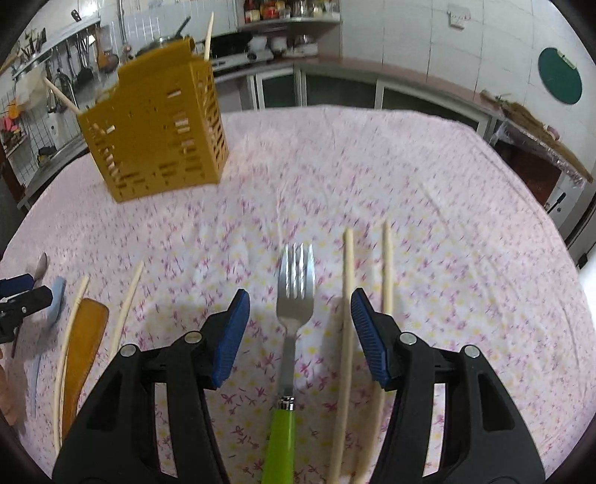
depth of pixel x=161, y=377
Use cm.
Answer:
6.0cm or so.
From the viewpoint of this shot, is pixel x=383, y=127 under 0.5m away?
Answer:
yep
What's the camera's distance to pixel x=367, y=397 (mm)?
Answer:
Close to 97mm.
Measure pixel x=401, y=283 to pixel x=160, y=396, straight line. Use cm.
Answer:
I get 17.3cm.
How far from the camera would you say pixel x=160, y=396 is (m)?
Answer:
The camera is 0.096m from pixel x=160, y=396.
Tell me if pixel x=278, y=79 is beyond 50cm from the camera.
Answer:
yep
